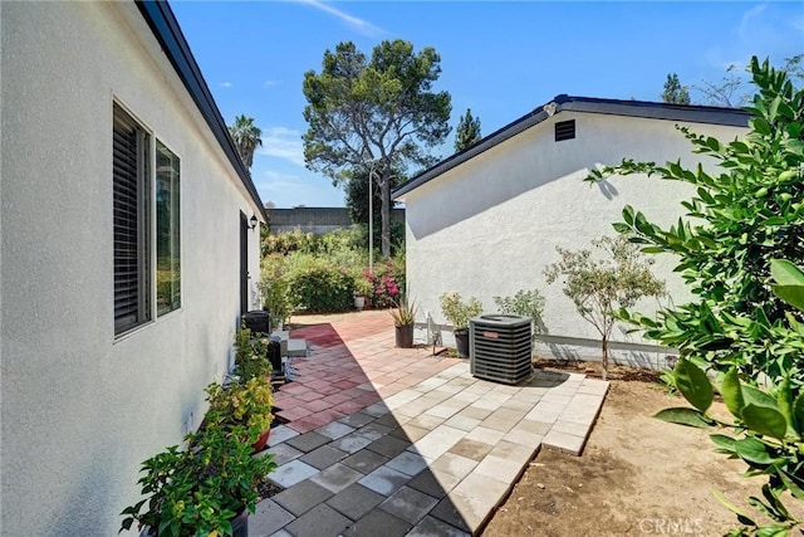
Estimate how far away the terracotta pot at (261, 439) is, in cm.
434.8
